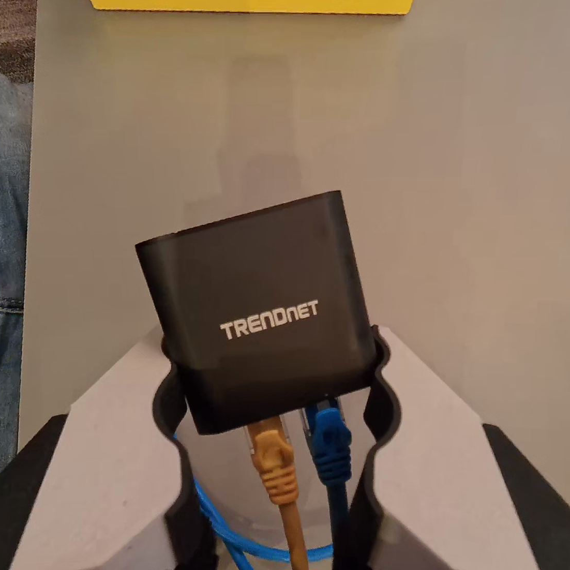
* **depth of the spot at pixel (x=310, y=91):** 0.361 m
* **closer: the spot at pixel (x=34, y=474) or the spot at pixel (x=126, y=150):** the spot at pixel (x=34, y=474)
* **the spot at pixel (x=293, y=63) camera range:** 0.375 m
* **viewer distance to the spot at pixel (x=250, y=370):** 0.103 m
* **estimated depth of the spot at pixel (x=462, y=418):** 0.087 m
* **sensor-to-spot at pixel (x=410, y=110) distance:** 0.349 m
